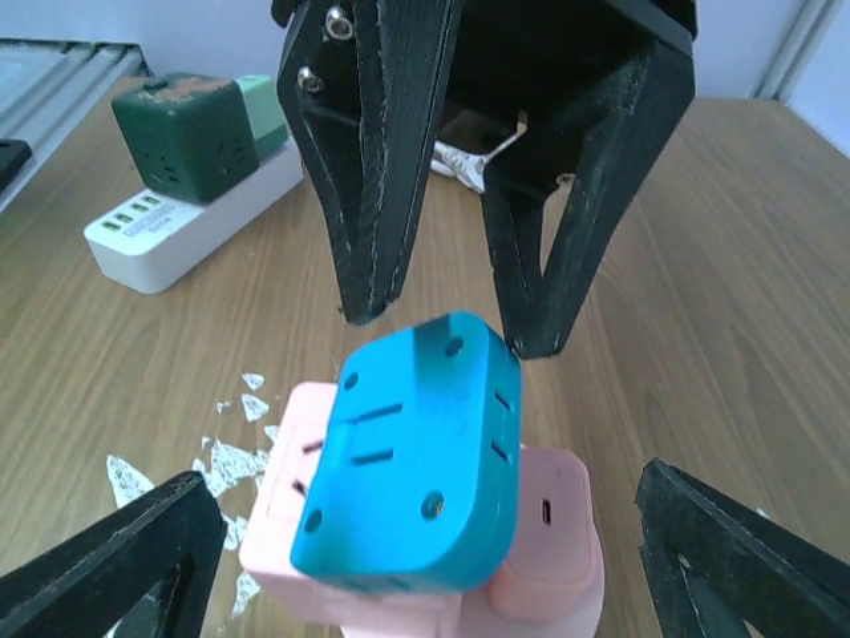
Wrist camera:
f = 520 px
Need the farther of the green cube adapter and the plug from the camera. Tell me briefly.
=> The green cube adapter, it's more distant.
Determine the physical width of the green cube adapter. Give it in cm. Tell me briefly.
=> It measures about 7.2cm.
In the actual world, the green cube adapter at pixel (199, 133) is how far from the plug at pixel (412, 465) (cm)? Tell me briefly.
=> About 26.1cm apart.
